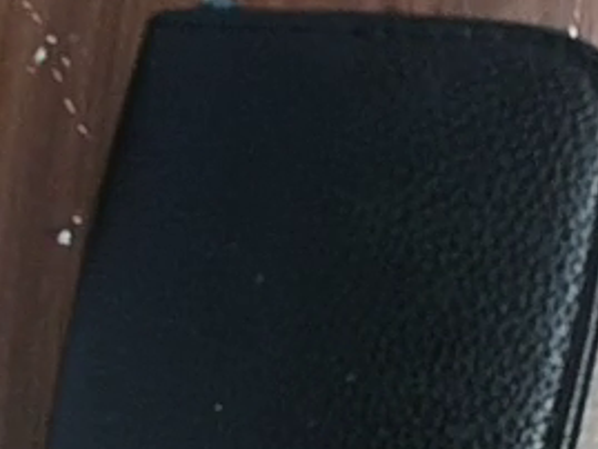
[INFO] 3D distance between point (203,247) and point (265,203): 1.4 cm.
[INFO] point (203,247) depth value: 13.2 cm.
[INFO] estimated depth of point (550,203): 10.9 cm.
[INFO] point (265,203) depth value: 12.8 cm.
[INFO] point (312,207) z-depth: 12.5 cm.
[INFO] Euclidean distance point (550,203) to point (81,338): 9.0 cm.
